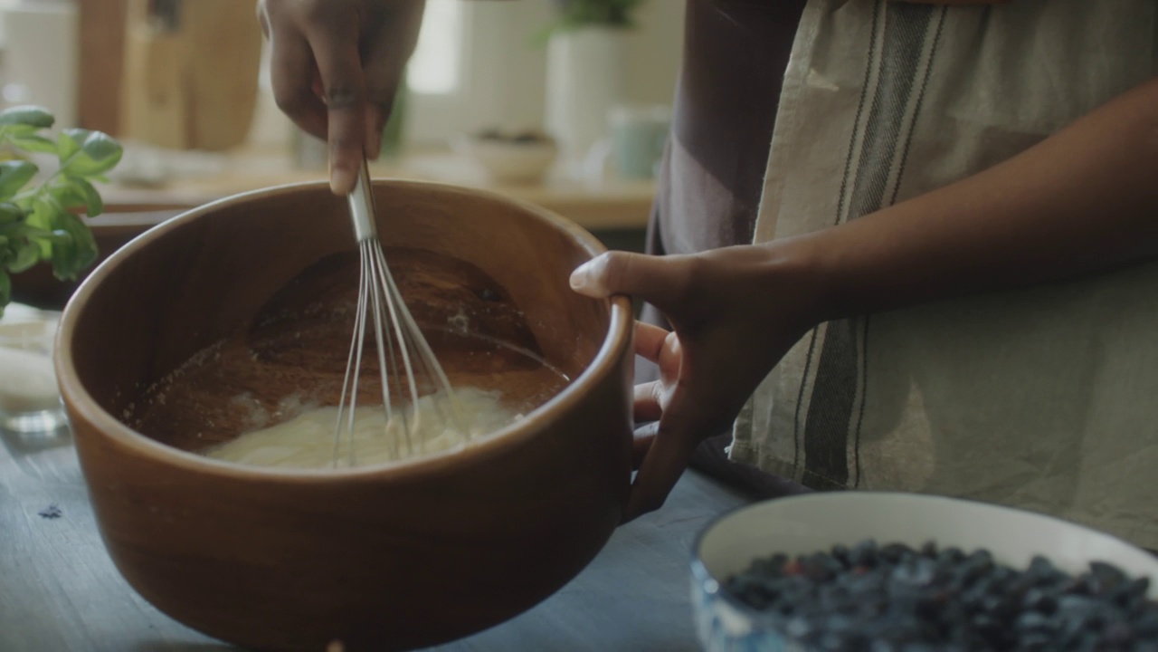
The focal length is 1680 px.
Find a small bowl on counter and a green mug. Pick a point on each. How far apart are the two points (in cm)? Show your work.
Small bowl on counter: pixel (508, 156), depth ≈ 175.2 cm
Green mug: pixel (638, 139), depth ≈ 183.0 cm
Offset across the image ≈ 14.1 cm
Depth offset = 183.0 - 175.2 = 7.8 cm
Straight-line distance = √(offset across the image² + depth offset²) = √(14.1² + 7.8²) = 16.1 cm
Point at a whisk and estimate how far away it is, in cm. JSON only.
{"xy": [387, 340], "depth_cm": 102.4}
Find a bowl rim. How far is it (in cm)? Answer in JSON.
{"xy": [336, 474], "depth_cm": 84.8}
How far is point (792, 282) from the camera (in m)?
0.928
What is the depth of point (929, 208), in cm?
93.4
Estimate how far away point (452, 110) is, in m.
2.038
